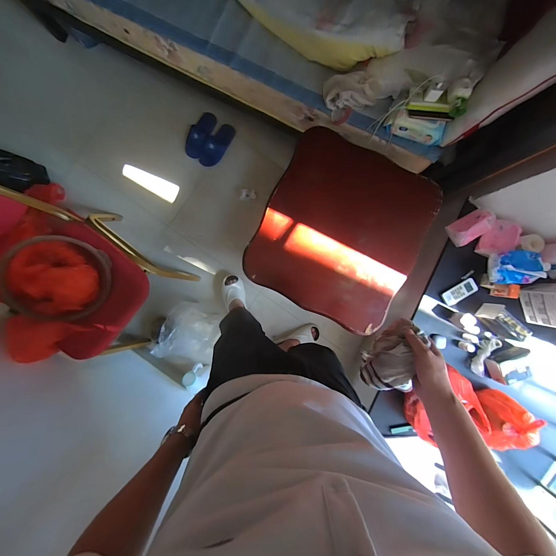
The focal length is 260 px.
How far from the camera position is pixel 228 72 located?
3.320 feet

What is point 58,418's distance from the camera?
30.99 inches

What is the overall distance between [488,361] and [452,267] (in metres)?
0.38

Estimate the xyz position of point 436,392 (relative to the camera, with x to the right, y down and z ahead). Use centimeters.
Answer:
(27.1, 19.6, 43.9)

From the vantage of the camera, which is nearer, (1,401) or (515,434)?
(1,401)

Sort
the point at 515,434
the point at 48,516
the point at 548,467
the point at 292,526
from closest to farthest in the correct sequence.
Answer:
the point at 292,526
the point at 48,516
the point at 515,434
the point at 548,467

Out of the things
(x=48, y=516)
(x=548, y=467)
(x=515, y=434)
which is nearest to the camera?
(x=48, y=516)

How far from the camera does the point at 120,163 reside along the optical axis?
1351 millimetres

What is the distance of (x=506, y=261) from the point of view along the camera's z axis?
90.2 cm

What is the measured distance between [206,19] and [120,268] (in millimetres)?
957

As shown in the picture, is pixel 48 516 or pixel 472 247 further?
pixel 472 247

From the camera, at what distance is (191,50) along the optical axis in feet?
3.25

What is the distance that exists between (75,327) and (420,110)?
1371mm

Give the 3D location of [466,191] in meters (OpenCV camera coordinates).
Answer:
(0.740, -0.340, 1.003)

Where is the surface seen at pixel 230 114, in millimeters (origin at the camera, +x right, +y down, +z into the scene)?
(-247, -844, 1325)

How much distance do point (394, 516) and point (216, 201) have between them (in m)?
1.39

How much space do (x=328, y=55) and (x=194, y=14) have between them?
1.675 ft

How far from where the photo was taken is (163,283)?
1.29m

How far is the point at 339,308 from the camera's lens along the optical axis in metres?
0.86

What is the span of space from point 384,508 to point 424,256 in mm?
1061

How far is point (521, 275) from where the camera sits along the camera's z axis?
2.988ft

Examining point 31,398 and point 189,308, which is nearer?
point 31,398

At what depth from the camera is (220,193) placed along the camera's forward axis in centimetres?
137.1
